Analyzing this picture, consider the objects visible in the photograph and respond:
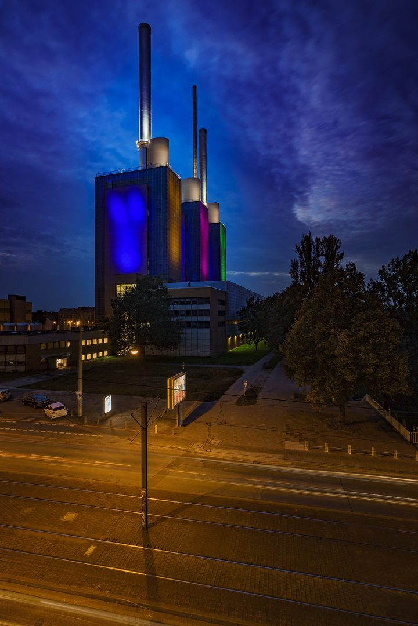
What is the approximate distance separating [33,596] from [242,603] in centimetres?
598

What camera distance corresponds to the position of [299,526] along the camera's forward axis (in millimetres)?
11539

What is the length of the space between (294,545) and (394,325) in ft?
54.4

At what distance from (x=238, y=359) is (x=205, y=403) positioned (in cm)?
3059

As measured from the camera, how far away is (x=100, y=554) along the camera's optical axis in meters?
9.97

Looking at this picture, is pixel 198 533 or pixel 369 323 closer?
pixel 198 533

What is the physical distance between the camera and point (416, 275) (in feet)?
115

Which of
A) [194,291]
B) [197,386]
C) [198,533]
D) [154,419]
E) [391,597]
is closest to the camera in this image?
[391,597]

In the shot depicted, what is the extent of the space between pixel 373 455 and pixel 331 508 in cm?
751

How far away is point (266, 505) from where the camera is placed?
1302 centimetres

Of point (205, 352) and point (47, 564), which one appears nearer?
point (47, 564)

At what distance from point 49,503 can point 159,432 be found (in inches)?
395

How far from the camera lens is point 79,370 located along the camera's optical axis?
26.2m

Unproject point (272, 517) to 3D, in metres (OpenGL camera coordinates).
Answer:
(2.60, -8.38, -12.12)

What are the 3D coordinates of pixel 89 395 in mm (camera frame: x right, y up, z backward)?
(-13404, -9230, -33281)

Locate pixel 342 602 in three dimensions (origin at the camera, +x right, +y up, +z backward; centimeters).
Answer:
(373, -808, -826)

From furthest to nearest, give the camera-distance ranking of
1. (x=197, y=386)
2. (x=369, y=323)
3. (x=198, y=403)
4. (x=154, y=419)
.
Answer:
(x=197, y=386) > (x=198, y=403) > (x=154, y=419) > (x=369, y=323)

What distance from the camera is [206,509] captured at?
1264 centimetres

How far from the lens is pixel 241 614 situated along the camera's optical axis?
789 centimetres

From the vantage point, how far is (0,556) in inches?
391

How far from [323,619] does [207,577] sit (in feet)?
10.9

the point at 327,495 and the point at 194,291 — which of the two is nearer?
the point at 327,495

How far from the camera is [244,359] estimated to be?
59.9 m
